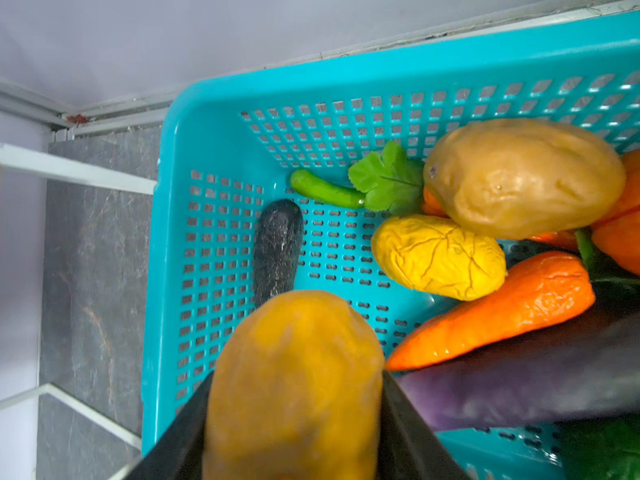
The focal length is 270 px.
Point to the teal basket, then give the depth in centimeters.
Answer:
(207, 135), 18.3 centimeters

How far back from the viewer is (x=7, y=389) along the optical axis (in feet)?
1.218

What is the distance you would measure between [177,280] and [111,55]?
28.9 centimetres

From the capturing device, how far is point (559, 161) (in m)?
0.127

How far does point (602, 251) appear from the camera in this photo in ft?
0.551

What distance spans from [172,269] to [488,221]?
19.0 centimetres

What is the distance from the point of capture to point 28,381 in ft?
1.275

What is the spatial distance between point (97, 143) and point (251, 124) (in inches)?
11.77

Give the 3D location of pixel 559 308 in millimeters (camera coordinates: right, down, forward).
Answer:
(139, 37, 174)

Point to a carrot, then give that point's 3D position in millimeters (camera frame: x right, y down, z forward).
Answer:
(493, 316), at (110, 46, 187)

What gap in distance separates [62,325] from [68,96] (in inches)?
12.39

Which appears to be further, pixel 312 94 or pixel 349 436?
pixel 312 94

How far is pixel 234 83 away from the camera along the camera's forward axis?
0.156 m

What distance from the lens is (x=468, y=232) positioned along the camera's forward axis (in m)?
0.169

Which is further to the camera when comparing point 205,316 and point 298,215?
point 298,215

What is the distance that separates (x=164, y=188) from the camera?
6.83 inches

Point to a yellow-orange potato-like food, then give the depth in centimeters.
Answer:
(293, 396), 6.8 centimeters

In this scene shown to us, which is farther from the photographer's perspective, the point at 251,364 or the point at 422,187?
the point at 422,187

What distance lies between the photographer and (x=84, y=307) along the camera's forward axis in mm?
347

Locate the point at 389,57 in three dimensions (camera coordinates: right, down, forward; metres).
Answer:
(0.033, -0.083, 0.132)
